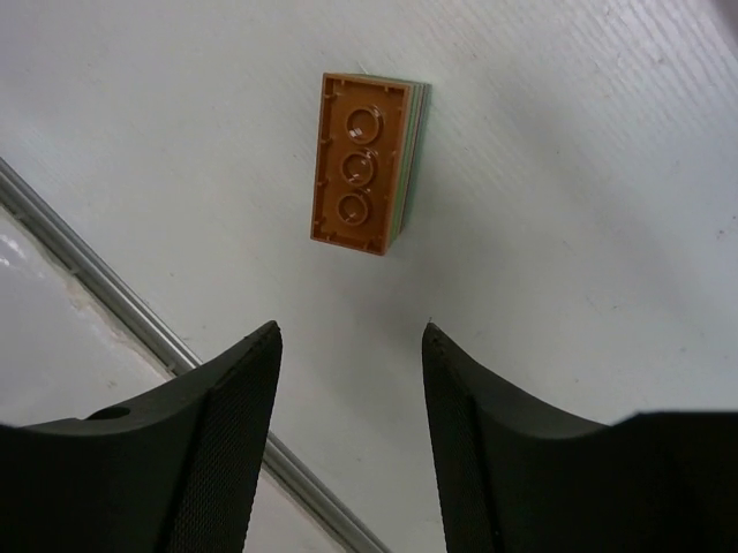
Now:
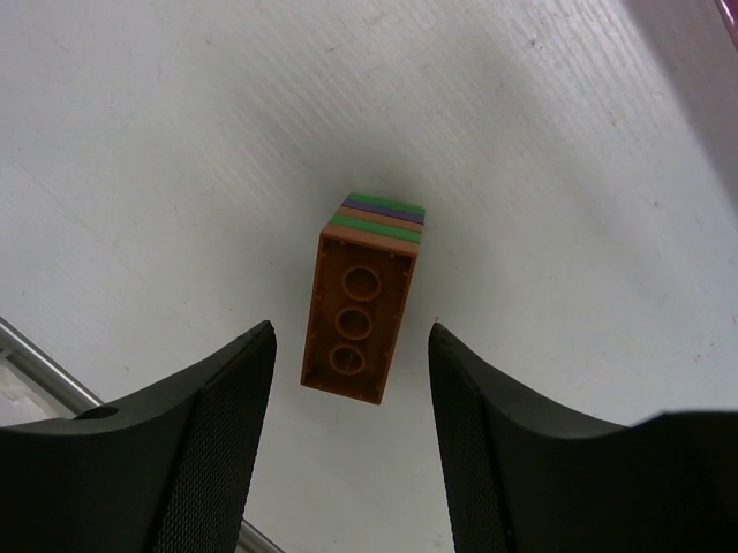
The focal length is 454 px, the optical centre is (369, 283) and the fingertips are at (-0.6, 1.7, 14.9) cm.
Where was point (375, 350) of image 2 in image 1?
[377, 196]
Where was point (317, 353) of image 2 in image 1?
[325, 204]
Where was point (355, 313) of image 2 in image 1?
[357, 159]
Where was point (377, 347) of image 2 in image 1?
[379, 192]
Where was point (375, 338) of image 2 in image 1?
[376, 181]
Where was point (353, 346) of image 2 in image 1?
[357, 193]
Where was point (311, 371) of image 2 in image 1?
[320, 223]
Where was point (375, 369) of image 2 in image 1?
[378, 215]
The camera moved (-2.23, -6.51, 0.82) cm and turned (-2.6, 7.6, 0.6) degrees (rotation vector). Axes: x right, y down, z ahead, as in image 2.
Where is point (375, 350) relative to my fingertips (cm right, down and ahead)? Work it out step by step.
Same point in image 1: (377, 196)
Lens distortion: small
With the camera's turn undone = (377, 196) rotated by (2.6, -7.6, -0.6) degrees = (315, 174)
Disparity in y = 174 - 350 = -176 px
Pixels from centre = 174 - 283 = -109 px
Depth = (focal length * move down - pixels from centre * move ahead) / disparity = (454 * (-6.51) - (-109) * 0.82) / (-176) = (-2955.54 - (-89.38)) / (-176) = -2866.16 / (-176) = 16.3 cm
Right of the camera = (x - centre x) * depth / focal length = (375 - 369) * 16.3 / 454 = 0.2 cm
Down from the camera = (y - centre y) * depth / focal length = (350 - 283) * 16.3 / 454 = 2.4 cm
Offset = (right, down, depth) - fingertips = (0.2, 2.4, 16.3) - (-0.6, 1.7, 14.9) = (0.8, 0.7, 1.4) cm
If I closed now, would that point be between the fingertips? maybe
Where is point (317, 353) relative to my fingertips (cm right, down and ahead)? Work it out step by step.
Same point in image 1: (325, 204)
Lens distortion: small
With the camera's turn undone = (325, 204) rotated by (2.6, -7.6, -0.6) degrees = (261, 181)
Disparity in y = 181 - 353 = -172 px
Pixels from centre = 181 - 283 = -102 px
Depth = (focal length * move down - pixels from centre * move ahead) / disparity = (454 * (-6.51) - (-102) * 0.82) / (-172) = (-2955.54 - (-83.64)) / (-172) = -2871.9 / (-172) = 16.7 cm
Right of the camera = (x - centre x) * depth / focal length = (317 - 369) * 16.7 / 454 = -1.9 cm
Down from the camera = (y - centre y) * depth / focal length = (353 - 283) * 16.7 / 454 = 2.6 cm
Offset = (right, down, depth) - fingertips = (-1.9, 2.6, 16.7) - (-0.6, 1.7, 14.9) = (-1.3, 0.9, 1.8) cm
If I closed now, would that point be between the fingertips? no
